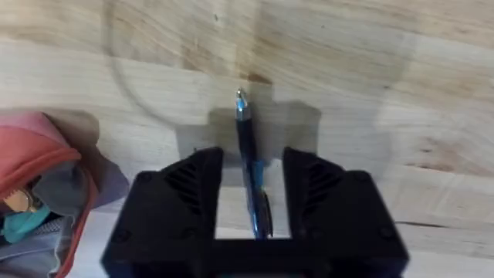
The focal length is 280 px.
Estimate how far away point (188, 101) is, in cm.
18.5
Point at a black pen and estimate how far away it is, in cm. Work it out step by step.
Position in the image: (251, 166)
Edges: (242, 165), (261, 162)
Size in the image = √((261 - 242)² + (165 - 162)²) = 19 px
Actual size ≈ 1.4 cm
Distance = focal length · actual size / size in the image = 280 · 1.4 / 19 = 20.6 cm
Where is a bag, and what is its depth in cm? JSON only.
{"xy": [46, 154], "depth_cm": 16.2}
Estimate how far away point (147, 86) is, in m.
0.180
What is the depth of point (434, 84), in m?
0.180
